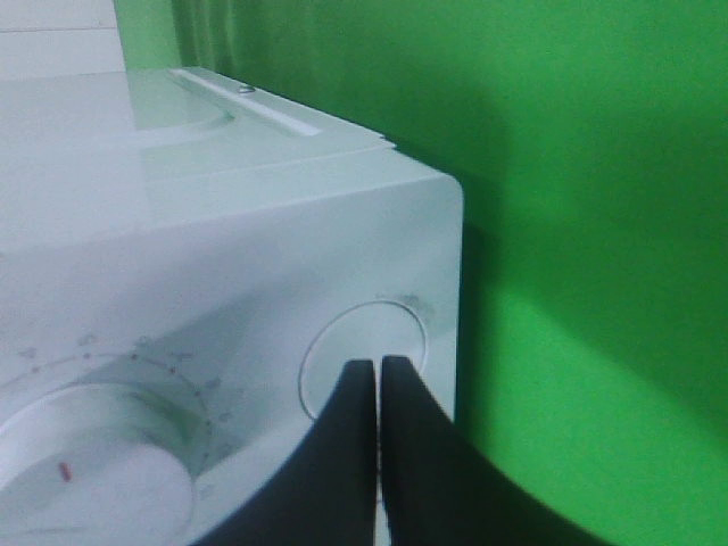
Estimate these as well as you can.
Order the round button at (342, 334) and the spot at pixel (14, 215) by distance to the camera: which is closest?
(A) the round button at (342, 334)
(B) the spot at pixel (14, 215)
(B) the spot at pixel (14, 215)
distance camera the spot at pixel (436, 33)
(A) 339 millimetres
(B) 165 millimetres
(B) 165 millimetres
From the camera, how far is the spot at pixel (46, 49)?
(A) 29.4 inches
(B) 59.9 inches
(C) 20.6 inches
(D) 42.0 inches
(A) 29.4 inches
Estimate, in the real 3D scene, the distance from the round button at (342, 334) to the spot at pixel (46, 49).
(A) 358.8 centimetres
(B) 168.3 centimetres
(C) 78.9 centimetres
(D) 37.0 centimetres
(C) 78.9 centimetres
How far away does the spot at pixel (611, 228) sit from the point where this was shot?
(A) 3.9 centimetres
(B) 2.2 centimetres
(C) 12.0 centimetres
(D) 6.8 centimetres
(C) 12.0 centimetres
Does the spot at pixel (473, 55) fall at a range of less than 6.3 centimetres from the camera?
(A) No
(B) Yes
(A) No
